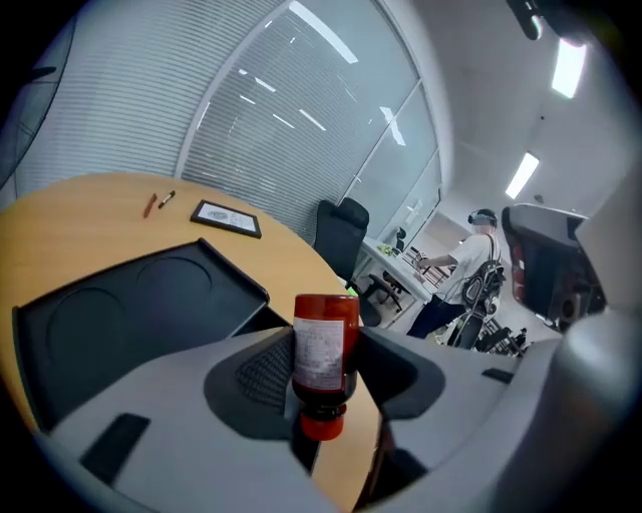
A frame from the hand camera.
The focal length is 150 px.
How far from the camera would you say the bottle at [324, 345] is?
Depth: 7.7 cm.
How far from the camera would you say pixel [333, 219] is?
Depth: 110.1 cm.
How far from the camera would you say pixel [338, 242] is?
Depth: 114.4 cm.
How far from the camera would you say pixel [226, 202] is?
Depth: 50.5 cm.
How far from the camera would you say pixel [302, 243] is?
Depth: 58.6 cm.
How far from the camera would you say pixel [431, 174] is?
Depth: 190.1 cm.
